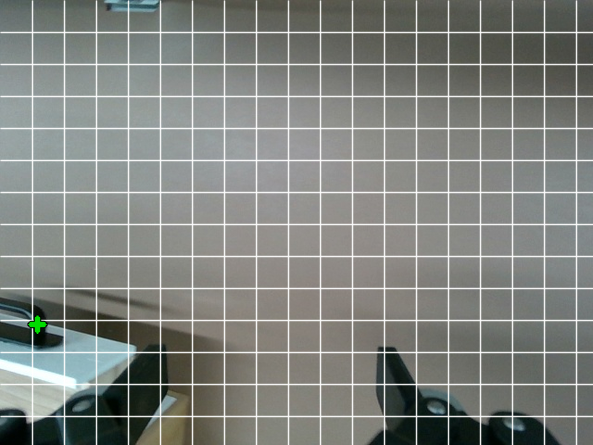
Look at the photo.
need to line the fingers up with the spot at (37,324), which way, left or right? left
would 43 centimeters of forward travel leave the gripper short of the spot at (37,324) no
